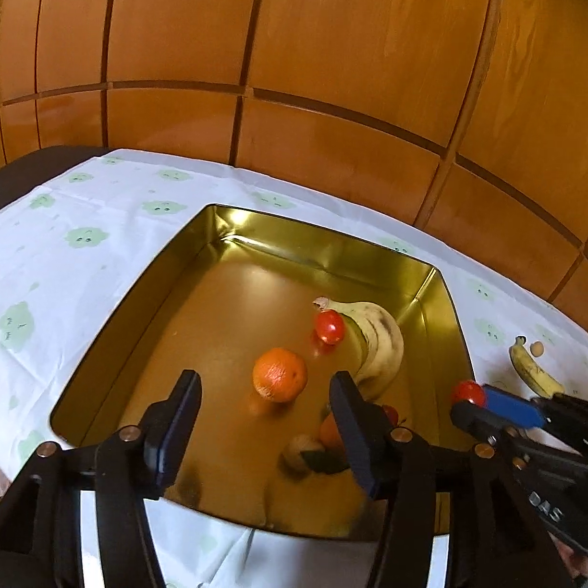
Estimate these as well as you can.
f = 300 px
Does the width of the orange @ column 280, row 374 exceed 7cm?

No.

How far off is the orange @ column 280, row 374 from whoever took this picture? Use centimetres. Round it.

19cm.

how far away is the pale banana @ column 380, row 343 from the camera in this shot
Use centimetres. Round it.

24cm.

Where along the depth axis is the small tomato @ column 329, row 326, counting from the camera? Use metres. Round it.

0.24m.

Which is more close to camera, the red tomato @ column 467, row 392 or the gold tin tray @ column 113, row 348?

The red tomato.

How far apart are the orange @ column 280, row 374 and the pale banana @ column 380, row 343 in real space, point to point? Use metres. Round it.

0.10m.

